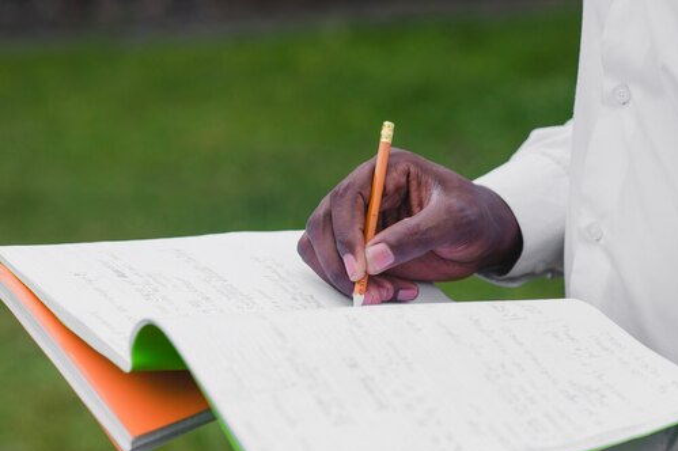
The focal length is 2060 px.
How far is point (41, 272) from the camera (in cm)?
114.3
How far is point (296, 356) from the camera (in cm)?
100.4
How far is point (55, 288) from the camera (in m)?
1.117
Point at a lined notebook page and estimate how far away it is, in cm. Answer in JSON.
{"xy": [430, 390], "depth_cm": 99.6}
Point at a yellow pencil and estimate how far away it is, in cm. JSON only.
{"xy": [375, 201], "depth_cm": 118.1}
